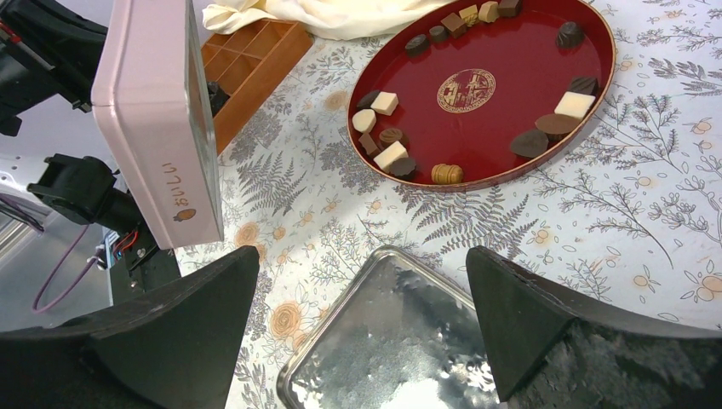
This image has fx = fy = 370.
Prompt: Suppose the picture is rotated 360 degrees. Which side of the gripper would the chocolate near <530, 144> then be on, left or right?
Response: right

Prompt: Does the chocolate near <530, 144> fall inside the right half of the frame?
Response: yes

